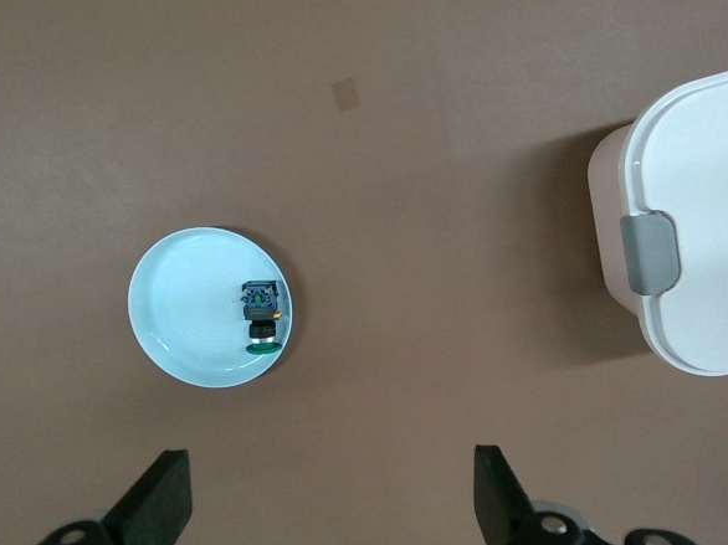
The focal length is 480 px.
Check whether the camera can see a light-blue plate. Return a boolean.
Answer: true
Need depth of the spot at (517, 400) from the camera. (Unit: centimetres)
Answer: about 55.9 cm
How far does the spot at (129, 322) lie from the point of view of this shot (centimetres)?
Answer: about 55.8 cm
